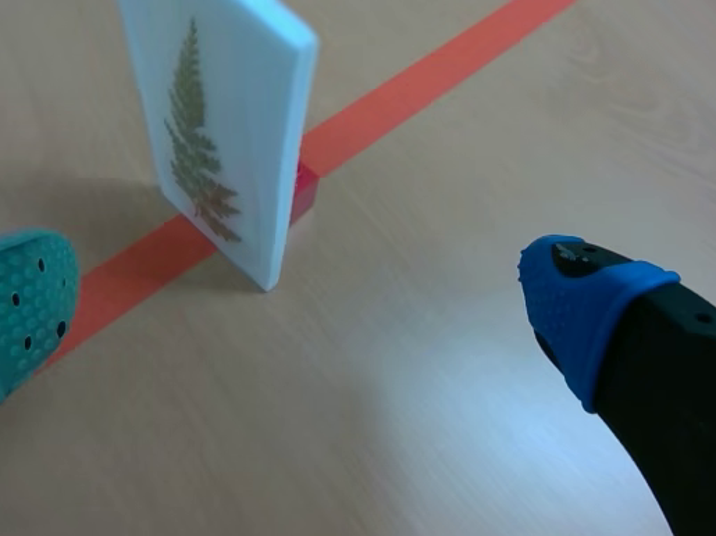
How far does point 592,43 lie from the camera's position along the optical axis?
26.5 cm

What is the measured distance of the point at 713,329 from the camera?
2.91 inches

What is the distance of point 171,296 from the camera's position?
0.623ft

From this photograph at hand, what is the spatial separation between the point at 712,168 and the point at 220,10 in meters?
0.24

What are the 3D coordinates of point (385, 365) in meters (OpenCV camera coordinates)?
(0.009, 0.034, 0.190)

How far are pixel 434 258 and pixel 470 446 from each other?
68 millimetres

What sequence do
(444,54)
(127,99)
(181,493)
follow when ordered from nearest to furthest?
(181,493)
(127,99)
(444,54)

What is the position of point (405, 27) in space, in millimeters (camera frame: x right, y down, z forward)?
(23, -115, 254)

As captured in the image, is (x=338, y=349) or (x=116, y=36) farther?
(x=116, y=36)

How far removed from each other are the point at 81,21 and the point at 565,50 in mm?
226

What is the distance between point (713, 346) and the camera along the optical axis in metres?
0.07

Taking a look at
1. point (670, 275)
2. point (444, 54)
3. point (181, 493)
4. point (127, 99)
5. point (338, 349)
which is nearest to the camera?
point (670, 275)

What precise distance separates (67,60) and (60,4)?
0.03 metres

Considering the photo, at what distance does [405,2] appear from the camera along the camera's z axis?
0.856ft

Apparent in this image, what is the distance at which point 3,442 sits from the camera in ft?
0.54

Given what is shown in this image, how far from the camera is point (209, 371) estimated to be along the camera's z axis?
18.2 centimetres

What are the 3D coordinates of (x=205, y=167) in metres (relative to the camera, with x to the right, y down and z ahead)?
(-0.043, -0.028, 0.151)

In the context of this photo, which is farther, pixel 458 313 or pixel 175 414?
pixel 458 313

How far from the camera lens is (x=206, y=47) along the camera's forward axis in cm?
10.7

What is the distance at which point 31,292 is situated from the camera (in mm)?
98

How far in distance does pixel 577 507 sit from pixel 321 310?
0.11 metres

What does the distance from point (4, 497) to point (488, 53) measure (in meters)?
0.26
